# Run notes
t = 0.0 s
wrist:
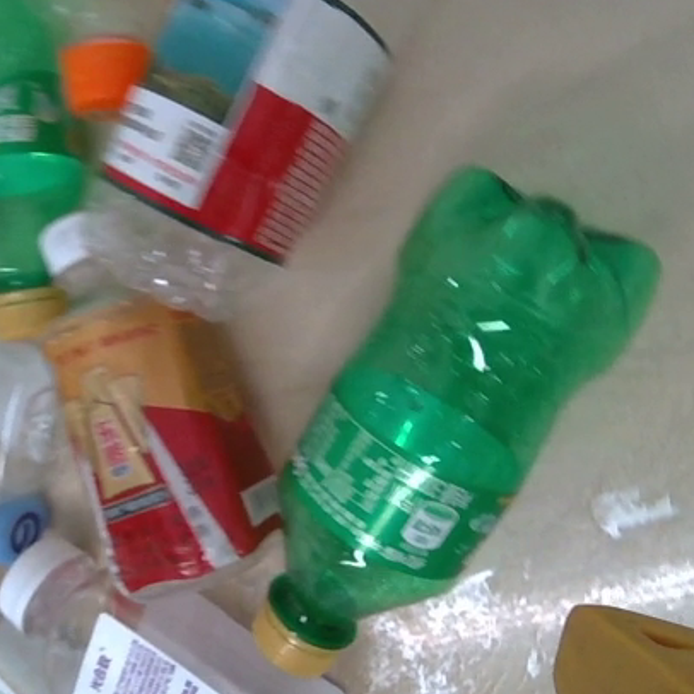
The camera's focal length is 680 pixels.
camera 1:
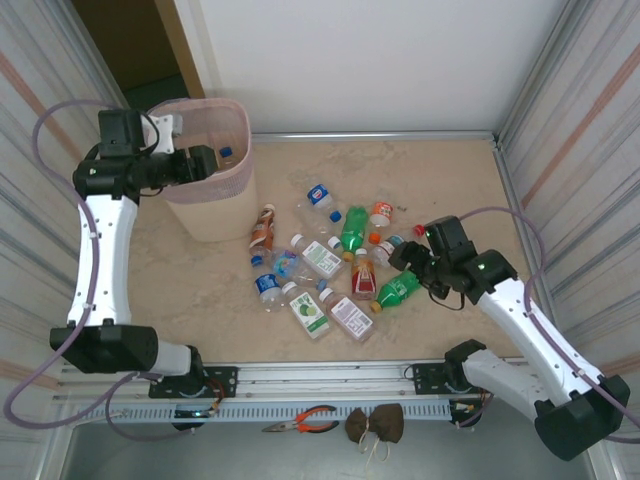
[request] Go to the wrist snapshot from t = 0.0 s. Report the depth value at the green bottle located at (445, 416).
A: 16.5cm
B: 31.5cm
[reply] A: 16.5cm
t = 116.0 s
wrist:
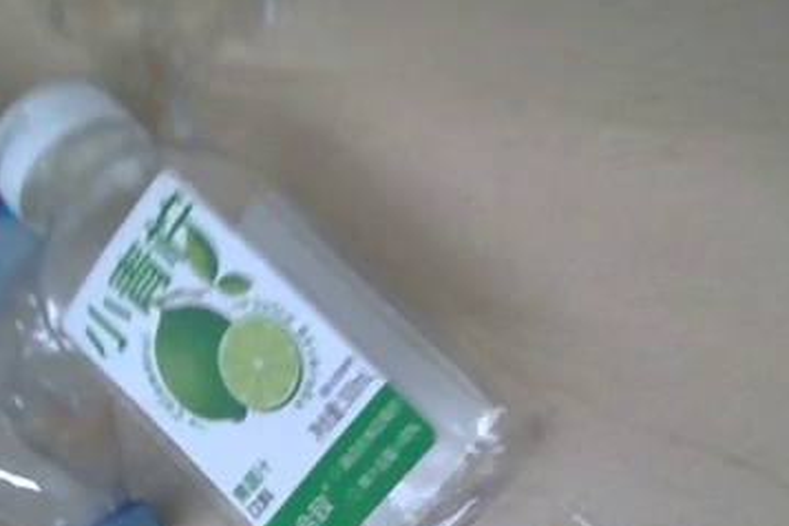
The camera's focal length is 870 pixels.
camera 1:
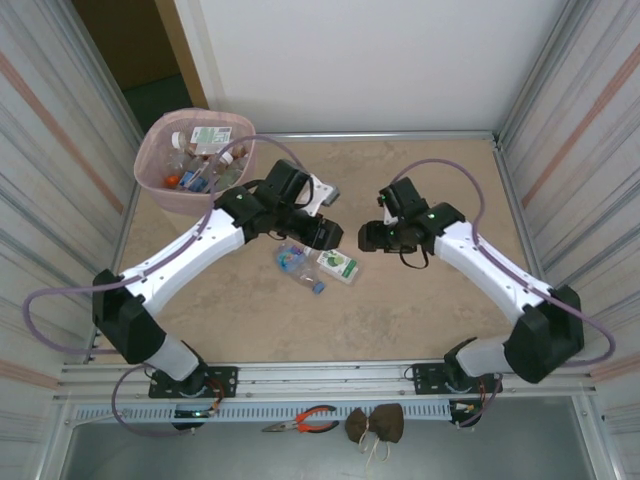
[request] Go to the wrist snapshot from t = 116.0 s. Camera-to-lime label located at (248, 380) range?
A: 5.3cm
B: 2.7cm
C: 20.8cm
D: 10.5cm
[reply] C: 20.8cm
